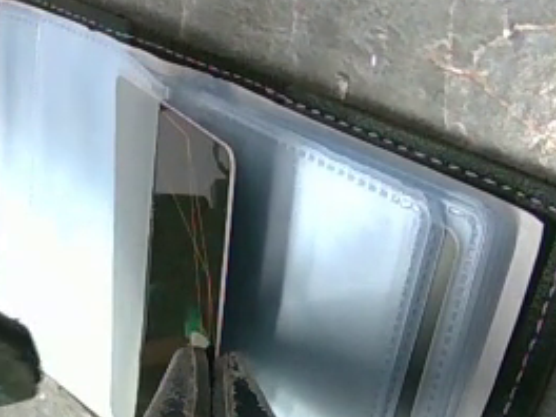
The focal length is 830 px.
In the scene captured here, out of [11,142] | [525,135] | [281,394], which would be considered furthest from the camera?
[11,142]

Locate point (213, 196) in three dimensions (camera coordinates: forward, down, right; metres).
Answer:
(0.154, -0.002, -0.012)

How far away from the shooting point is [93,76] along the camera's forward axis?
17.8cm

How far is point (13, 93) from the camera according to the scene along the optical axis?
201mm

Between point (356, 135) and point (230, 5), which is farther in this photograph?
point (230, 5)

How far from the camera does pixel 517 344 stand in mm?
122

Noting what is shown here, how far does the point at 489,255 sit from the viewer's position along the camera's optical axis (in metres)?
0.12

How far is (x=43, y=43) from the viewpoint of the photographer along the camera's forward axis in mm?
189

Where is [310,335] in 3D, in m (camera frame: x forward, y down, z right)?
(0.147, 0.023, 0.006)

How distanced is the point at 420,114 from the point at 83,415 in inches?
5.45

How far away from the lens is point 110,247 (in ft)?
0.60

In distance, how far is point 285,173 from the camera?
0.15 m

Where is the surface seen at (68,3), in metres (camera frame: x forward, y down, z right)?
(0.187, -0.046, -0.047)

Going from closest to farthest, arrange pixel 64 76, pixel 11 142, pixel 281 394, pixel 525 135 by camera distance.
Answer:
pixel 525 135
pixel 281 394
pixel 64 76
pixel 11 142

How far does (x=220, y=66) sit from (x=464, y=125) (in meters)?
0.05

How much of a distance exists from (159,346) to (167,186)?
0.04m

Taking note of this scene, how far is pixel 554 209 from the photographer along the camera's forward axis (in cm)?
11.8

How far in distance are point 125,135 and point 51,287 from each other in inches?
2.20

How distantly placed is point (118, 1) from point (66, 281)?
0.07 m

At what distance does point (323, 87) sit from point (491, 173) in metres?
0.04

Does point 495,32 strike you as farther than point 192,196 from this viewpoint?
No

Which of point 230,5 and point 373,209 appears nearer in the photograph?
point 373,209

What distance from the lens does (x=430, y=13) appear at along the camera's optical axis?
0.426 ft
